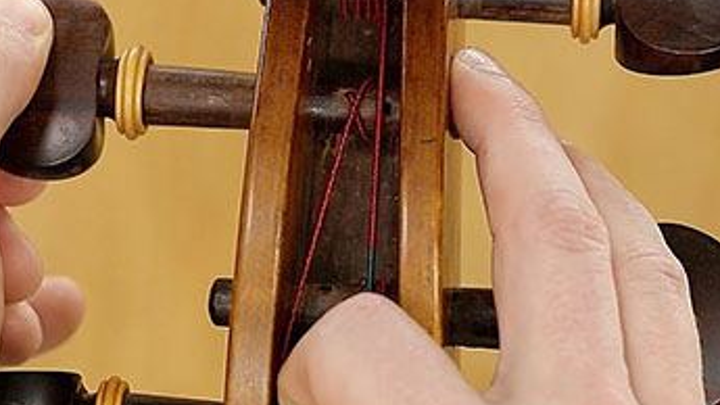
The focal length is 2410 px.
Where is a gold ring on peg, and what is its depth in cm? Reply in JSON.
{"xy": [132, 92], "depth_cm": 55.5}
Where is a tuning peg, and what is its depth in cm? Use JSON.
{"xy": [704, 289], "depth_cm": 56.0}
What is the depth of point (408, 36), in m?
0.541
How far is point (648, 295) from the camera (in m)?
0.510
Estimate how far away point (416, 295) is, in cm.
51.9
